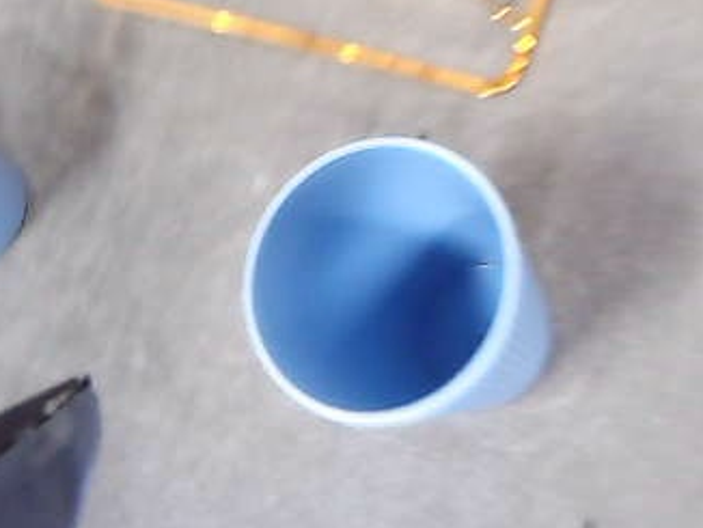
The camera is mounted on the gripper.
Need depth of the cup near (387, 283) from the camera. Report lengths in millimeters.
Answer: About 350 mm
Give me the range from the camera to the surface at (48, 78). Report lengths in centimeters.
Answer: About 48.1 cm
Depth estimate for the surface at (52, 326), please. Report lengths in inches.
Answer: About 17.5 in
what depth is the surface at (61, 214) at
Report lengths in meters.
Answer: About 0.459 m
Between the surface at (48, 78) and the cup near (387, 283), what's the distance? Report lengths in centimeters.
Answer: About 22.7 cm
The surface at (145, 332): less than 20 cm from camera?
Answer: No
